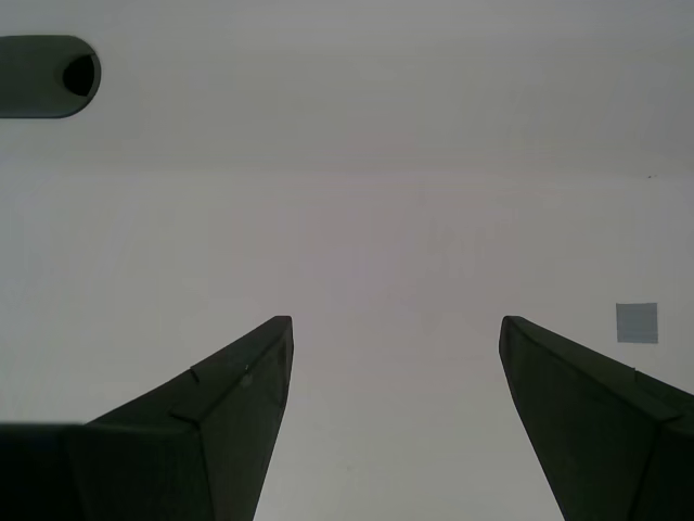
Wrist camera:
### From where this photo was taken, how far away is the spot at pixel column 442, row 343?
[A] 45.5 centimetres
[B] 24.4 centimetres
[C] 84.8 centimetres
[B]

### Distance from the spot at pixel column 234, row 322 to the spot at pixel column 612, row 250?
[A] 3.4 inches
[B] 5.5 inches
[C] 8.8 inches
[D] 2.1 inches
[C]

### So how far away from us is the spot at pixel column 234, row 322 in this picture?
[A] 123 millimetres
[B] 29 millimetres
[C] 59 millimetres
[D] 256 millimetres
[D]

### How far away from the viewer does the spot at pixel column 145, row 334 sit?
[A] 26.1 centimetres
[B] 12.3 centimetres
[A]

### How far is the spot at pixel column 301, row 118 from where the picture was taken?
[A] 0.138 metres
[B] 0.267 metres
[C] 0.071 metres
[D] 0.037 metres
[B]

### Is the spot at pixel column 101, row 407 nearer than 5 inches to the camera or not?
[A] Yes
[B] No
[B]

